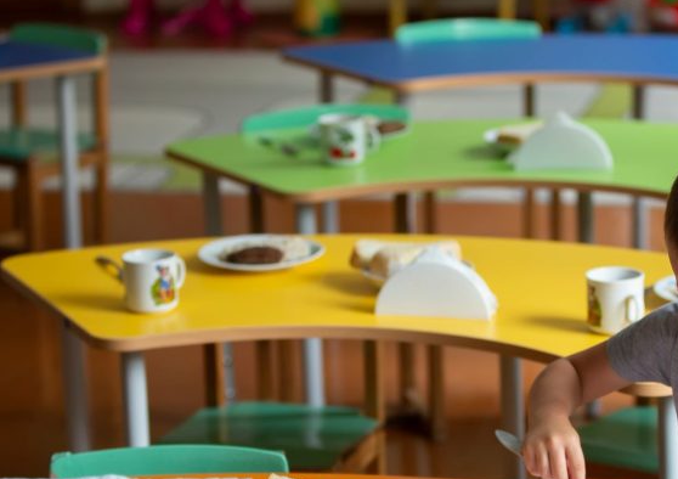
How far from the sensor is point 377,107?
3951 millimetres

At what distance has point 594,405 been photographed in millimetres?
3992

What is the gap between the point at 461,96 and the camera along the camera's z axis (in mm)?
7729

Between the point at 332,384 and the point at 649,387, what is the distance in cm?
214

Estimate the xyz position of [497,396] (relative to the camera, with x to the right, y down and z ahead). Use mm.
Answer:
(398, 395, 4089)

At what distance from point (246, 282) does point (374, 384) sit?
83 centimetres

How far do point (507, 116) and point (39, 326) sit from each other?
298 centimetres

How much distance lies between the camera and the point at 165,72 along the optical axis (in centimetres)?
852

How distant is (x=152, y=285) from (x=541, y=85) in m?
5.72

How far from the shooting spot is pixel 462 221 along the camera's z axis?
5.69 m

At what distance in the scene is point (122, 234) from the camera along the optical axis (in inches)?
223

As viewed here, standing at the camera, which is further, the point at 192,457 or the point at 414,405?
the point at 414,405

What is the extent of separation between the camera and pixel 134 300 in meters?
2.50

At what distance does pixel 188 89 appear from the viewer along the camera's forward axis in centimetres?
806

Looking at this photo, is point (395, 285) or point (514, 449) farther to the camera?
point (395, 285)

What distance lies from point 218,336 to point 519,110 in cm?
506

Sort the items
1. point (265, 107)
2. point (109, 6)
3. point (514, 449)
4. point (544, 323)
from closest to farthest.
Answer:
point (514, 449) < point (544, 323) < point (265, 107) < point (109, 6)

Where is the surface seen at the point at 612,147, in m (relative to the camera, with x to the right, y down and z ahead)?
(0.59, -0.20, 3.50)

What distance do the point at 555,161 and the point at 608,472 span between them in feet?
2.69

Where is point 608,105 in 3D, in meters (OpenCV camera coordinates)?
(1.22, -0.61, 7.39)

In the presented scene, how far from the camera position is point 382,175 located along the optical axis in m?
3.30

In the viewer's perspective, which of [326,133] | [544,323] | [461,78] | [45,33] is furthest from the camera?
[45,33]

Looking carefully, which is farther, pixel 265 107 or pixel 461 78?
pixel 265 107
